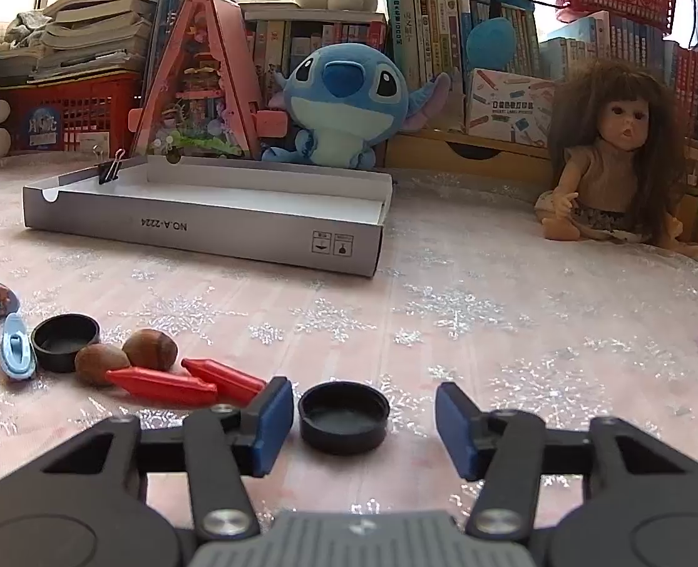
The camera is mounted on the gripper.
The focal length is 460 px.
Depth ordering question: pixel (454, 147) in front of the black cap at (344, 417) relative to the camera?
no
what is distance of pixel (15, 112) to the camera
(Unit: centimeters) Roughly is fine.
Maybe 62 cm.
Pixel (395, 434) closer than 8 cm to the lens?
no
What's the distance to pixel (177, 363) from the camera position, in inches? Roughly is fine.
That's 8 in.
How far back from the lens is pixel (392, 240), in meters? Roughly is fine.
It's 0.39 m away.
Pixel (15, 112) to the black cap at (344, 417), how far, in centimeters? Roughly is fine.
About 81 cm.
